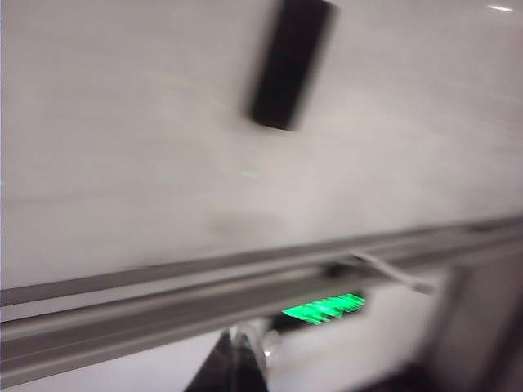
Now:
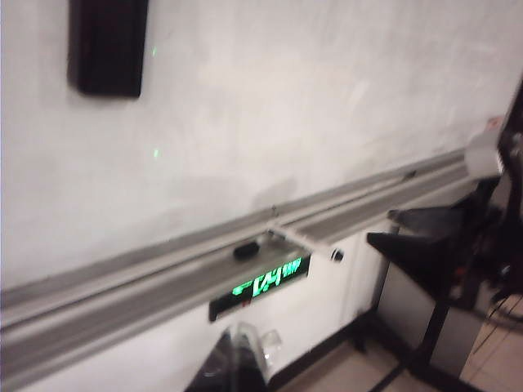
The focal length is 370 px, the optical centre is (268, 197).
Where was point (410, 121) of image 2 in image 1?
[495, 173]
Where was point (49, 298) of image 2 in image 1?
[183, 277]
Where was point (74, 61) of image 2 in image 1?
[250, 92]
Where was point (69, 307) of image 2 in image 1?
[195, 288]
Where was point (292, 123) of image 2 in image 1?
[391, 160]
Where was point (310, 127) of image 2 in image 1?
[406, 166]
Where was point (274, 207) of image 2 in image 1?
[361, 234]
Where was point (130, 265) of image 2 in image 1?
[242, 262]
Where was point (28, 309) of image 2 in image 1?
[167, 283]
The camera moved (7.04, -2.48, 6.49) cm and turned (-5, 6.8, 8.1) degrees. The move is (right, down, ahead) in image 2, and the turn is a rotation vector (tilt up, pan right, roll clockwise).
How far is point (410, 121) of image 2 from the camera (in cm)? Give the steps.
Same point in image 1: (495, 173)
Lens distortion: small
With the camera's turn undone = (495, 173) rotated by (5, -6.8, -8.1) degrees = (433, 116)
Disparity in x = 433 - 410 = 23 px
Pixels from centre = 433 - 268 = 165 px
Depth = (focal length × move right - pixels from centre × move ahead) / disparity = (370 × 7.04 - 165 × 6.49) / 23 = (2604.8 - 1070.85) / 23 = 1533.95 / 23 = 66.7 cm
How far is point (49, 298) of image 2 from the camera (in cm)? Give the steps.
Same point in image 1: (183, 277)
Lens distortion: small
With the camera's turn undone = (183, 277) rotated by (5, -6.8, -8.1) degrees = (147, 260)
Disparity in x = 147 - 49 = 98 px
Pixels from centre = 147 - 268 = -121 px
Depth = (focal length × move right - pixels from centre × move ahead) / disparity = (370 × 7.04 - (-121) × 6.49) / 98 = (2604.8 - (-785.29)) / 98 = 3390.09 / 98 = 34.6 cm
